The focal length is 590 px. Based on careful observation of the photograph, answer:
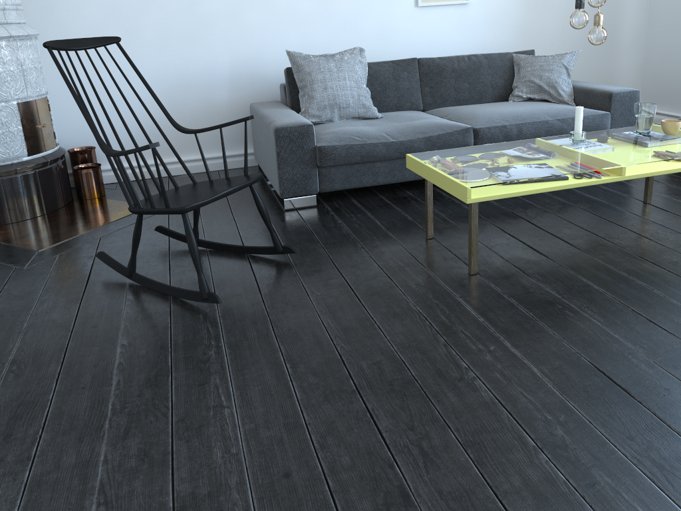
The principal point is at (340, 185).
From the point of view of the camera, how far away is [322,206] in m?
3.33

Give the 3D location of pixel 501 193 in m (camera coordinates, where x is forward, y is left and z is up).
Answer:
(2.23, -0.61, -0.03)

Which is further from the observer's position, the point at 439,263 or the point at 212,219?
the point at 212,219

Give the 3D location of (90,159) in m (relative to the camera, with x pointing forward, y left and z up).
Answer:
(3.84, 1.64, 0.17)

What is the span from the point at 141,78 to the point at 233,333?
1.30 metres

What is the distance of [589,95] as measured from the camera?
12.7 feet

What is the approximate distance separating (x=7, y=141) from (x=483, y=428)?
9.71 ft

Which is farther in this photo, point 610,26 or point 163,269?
point 610,26

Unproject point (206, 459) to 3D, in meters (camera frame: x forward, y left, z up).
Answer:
(1.46, 0.33, -0.68)

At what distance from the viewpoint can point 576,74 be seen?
4905 mm

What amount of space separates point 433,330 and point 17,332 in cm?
149

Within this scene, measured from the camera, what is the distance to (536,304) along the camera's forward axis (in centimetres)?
211

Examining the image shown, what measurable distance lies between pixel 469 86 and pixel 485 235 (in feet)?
5.55

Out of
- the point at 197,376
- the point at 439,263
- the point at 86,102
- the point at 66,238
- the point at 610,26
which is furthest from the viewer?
the point at 610,26

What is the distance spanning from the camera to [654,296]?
2.13 m

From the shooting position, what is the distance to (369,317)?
2091mm

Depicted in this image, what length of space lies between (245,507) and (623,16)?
4895 millimetres

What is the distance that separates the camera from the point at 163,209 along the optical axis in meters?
2.20

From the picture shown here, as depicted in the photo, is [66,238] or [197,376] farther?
[66,238]

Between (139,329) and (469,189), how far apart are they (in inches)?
51.4

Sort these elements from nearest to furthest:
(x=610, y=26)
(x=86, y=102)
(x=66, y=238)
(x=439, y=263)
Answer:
(x=439, y=263), (x=66, y=238), (x=86, y=102), (x=610, y=26)

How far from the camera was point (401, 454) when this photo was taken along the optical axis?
1.44 meters

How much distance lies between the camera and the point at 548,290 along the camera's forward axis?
87.1 inches
